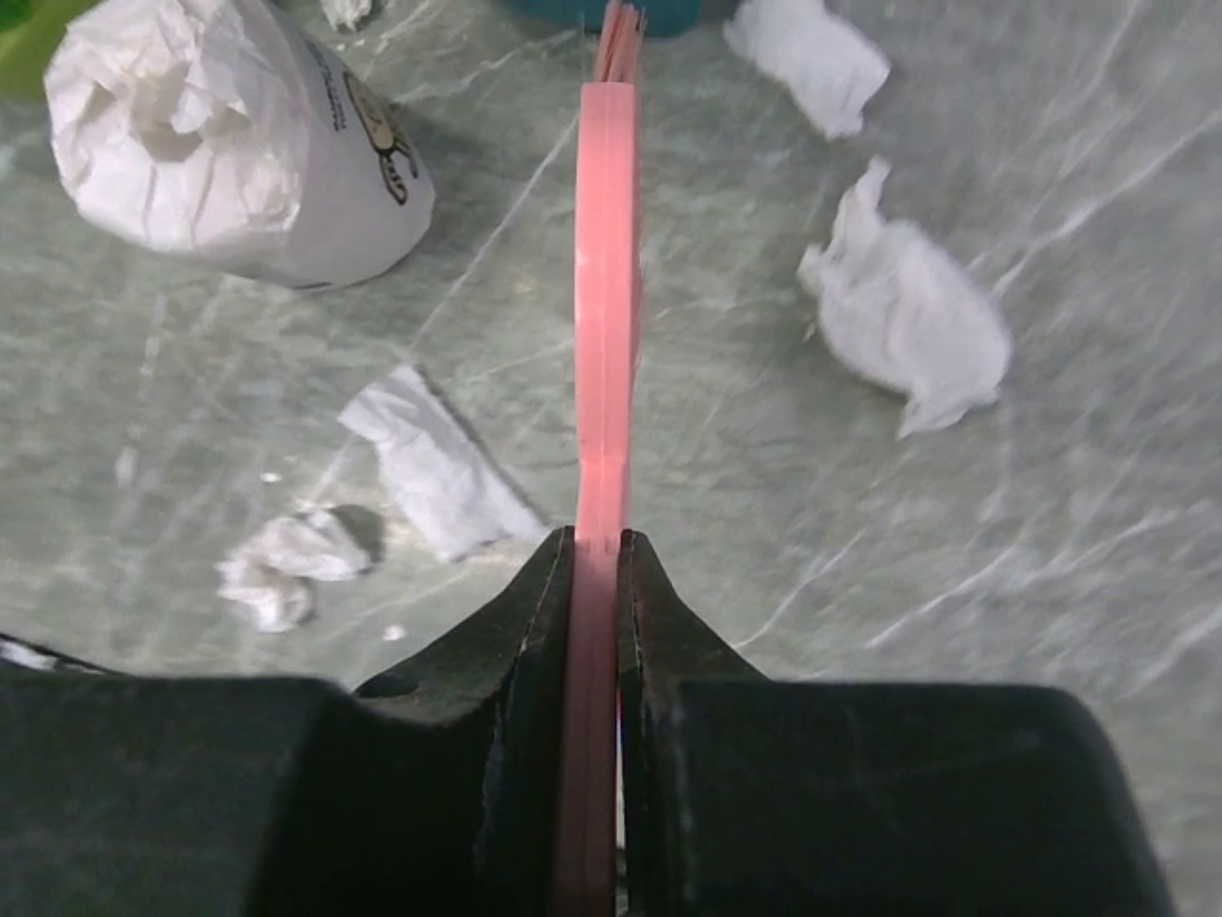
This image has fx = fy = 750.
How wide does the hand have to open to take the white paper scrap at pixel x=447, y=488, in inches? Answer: about 2 in
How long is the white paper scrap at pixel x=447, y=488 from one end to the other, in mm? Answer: about 98 mm
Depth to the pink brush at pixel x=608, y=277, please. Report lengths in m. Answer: about 0.13 m
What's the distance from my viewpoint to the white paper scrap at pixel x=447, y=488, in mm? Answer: about 378 mm
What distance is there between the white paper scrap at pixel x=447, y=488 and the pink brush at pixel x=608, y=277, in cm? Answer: about 27 cm
